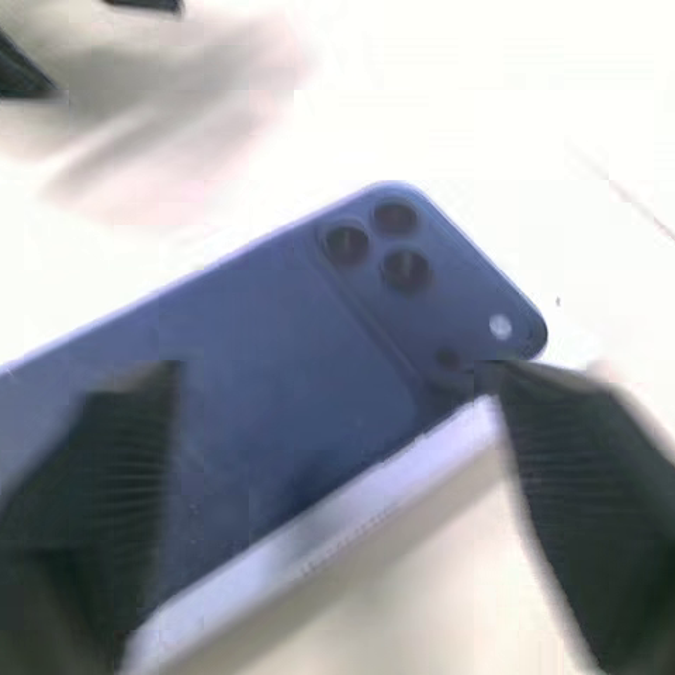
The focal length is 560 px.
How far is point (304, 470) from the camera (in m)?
0.14
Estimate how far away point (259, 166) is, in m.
0.23
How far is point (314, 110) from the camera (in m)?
0.24
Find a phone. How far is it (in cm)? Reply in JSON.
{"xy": [329, 343], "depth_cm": 15.6}
